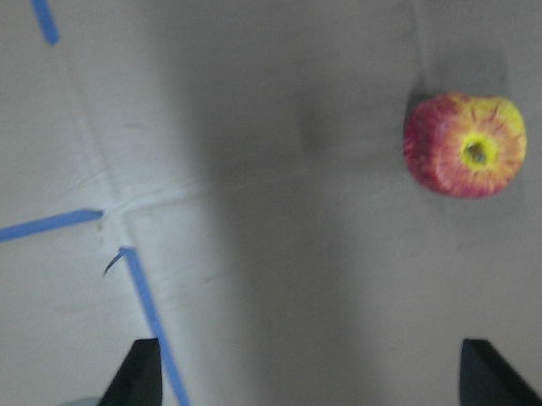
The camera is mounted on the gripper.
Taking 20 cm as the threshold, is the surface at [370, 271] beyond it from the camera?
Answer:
yep
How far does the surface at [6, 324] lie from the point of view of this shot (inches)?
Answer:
It's roughly 14.6 in from the lens.
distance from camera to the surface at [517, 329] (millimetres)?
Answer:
Somewhere near 398 mm.
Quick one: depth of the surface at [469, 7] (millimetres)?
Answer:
Close to 327 mm.
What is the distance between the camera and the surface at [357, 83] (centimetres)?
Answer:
33.7 cm.
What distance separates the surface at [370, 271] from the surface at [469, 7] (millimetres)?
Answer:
Looks like 199 mm.
